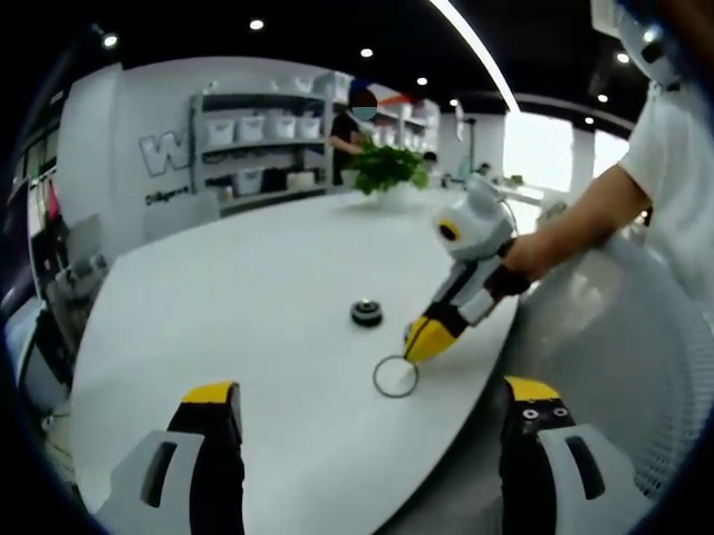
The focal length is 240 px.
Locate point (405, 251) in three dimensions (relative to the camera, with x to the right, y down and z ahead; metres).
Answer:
(0.096, -0.055, 0.558)

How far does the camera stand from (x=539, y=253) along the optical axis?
0.210 m

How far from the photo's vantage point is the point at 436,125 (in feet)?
13.493

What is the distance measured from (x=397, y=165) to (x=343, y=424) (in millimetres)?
886

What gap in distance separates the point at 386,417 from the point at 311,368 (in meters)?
0.100

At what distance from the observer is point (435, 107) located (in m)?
3.915

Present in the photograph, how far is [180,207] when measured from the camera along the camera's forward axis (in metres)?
0.896

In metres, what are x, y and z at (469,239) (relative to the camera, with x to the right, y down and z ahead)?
(0.102, -0.035, 0.215)

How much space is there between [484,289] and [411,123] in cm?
431.3

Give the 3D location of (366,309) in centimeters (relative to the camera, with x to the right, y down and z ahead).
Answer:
(0.2, 4.6, 31.3)

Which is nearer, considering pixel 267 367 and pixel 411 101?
pixel 267 367

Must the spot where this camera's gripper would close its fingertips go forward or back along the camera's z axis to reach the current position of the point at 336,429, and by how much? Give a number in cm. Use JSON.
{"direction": "forward", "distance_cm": 6.3}

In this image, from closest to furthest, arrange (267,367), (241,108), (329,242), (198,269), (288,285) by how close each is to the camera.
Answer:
(267,367) → (288,285) → (198,269) → (329,242) → (241,108)

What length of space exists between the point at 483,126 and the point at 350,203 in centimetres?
504.8

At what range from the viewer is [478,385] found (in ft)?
0.708

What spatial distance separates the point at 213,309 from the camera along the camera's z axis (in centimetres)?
33.6

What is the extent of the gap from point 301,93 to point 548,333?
2.701 meters

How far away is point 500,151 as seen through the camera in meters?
4.072

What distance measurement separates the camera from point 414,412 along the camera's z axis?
0.194 metres

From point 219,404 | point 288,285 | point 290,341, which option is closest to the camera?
point 219,404

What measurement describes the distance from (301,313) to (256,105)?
267.3cm

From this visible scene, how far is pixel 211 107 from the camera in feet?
5.135

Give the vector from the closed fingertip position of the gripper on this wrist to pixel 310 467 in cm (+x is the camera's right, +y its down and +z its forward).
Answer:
(-4.8, 9.8, 2.7)

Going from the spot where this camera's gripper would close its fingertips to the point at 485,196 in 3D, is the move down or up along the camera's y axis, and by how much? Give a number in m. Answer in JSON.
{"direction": "up", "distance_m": 0.133}

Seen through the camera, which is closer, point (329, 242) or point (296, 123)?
point (329, 242)

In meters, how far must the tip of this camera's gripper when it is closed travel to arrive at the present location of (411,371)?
0.142

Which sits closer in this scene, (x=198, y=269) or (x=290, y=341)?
(x=290, y=341)
